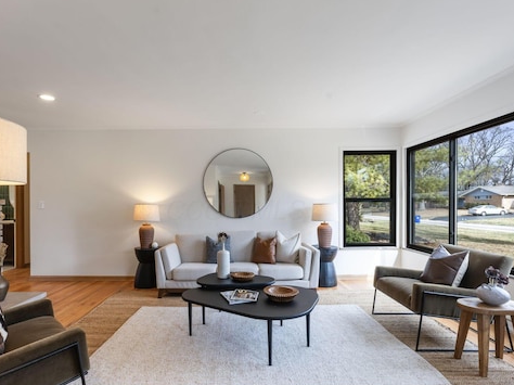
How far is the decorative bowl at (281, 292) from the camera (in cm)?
262.2
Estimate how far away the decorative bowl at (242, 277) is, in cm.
311.7
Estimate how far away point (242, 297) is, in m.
2.646
